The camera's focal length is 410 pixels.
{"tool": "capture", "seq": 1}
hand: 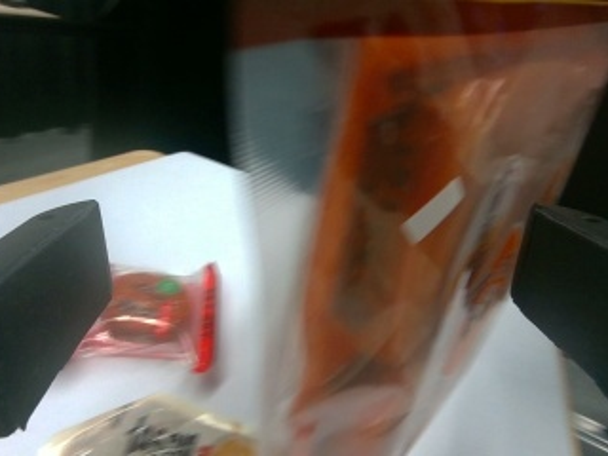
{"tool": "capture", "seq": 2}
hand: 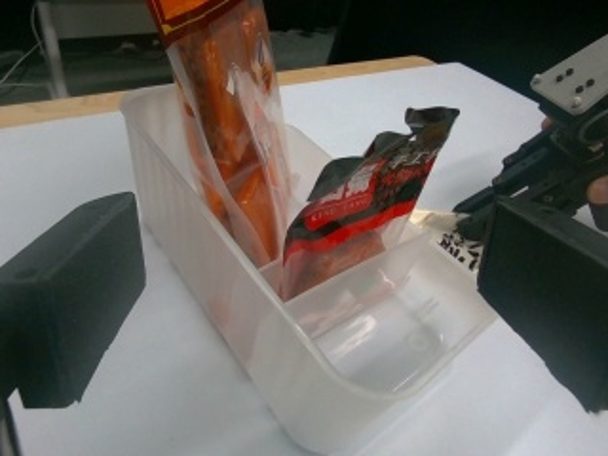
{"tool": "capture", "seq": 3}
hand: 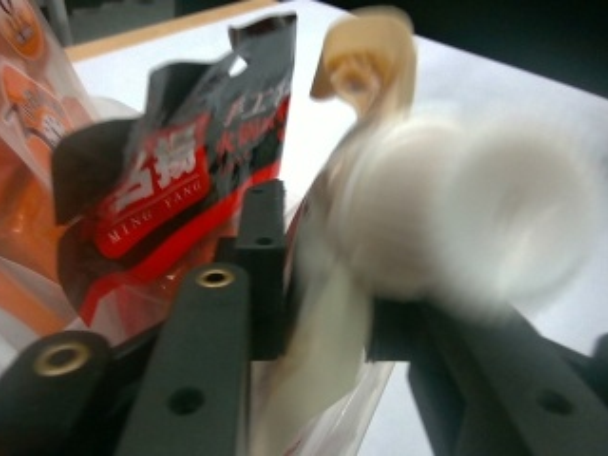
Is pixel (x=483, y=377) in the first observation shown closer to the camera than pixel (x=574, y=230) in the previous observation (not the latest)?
no
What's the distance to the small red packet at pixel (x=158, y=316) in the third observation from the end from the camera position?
0.269 m
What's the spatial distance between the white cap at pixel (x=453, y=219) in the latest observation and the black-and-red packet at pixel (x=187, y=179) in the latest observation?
0.079 m
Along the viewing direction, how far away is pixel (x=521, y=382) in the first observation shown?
0.322 m
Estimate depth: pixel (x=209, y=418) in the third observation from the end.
0.228 m
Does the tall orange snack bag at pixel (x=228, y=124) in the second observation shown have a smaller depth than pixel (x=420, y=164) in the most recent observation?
no
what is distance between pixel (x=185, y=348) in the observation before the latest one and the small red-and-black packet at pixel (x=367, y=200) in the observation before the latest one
0.134 m
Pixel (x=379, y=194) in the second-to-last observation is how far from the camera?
0.206 m
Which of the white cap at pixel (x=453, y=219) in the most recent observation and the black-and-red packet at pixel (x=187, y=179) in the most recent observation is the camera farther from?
the black-and-red packet
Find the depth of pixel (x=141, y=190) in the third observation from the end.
0.466 m
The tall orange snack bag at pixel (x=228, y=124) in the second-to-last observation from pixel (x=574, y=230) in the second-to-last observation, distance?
0.145 m
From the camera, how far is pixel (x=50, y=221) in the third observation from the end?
0.076 m
